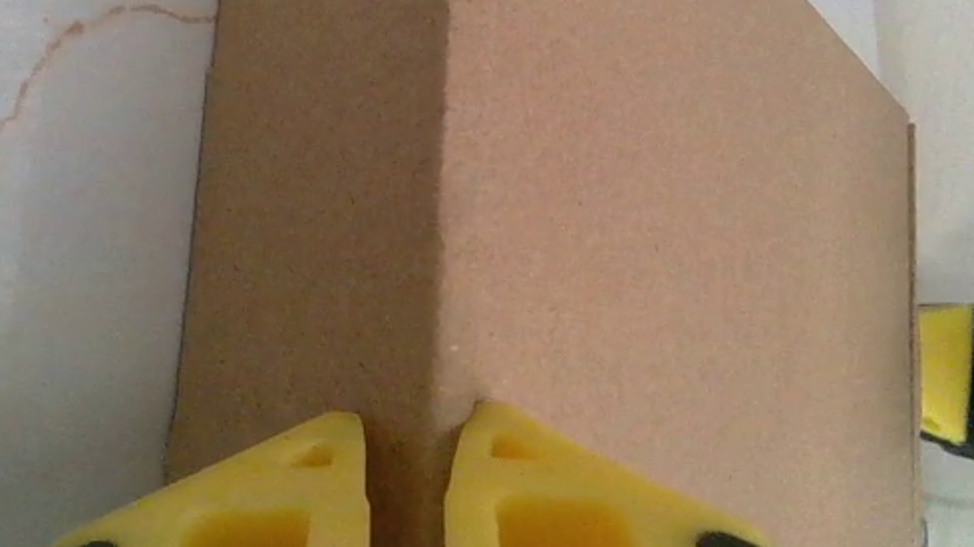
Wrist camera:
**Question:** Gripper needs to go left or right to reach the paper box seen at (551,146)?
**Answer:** right

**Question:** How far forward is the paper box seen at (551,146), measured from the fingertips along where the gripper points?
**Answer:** 2.8 centimetres

